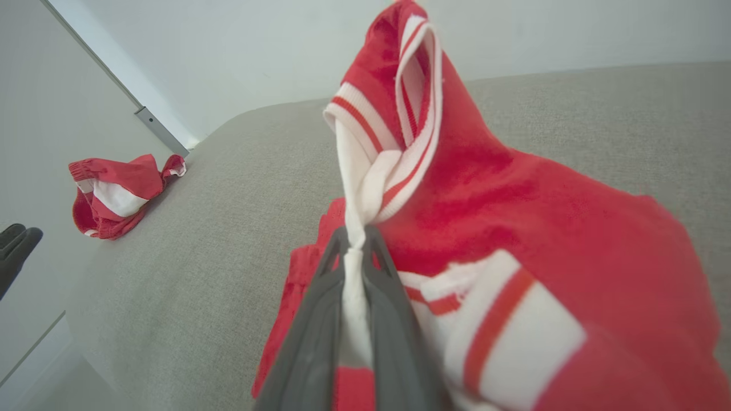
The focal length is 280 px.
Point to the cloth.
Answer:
(571, 245)

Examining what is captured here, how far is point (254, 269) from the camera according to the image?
0.27m

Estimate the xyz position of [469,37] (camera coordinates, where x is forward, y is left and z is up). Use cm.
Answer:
(45.9, -16.8, 31.2)

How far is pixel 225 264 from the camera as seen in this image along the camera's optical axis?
0.950 ft

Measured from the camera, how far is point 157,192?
0.44 meters

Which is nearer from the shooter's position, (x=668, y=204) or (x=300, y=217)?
(x=668, y=204)

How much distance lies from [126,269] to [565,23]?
0.71 meters

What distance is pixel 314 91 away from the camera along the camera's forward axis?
0.66m

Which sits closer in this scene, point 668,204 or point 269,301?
point 668,204

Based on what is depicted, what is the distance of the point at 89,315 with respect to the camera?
1.134ft

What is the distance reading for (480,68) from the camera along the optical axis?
486 mm

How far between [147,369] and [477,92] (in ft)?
1.49

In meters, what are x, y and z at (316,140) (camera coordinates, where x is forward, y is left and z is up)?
(0.380, 0.069, 0.117)

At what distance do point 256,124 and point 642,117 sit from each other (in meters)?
0.55

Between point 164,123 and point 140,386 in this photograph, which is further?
point 164,123

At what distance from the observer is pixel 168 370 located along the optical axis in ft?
0.79

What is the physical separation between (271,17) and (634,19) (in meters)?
0.62

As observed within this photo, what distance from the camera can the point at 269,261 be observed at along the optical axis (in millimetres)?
265
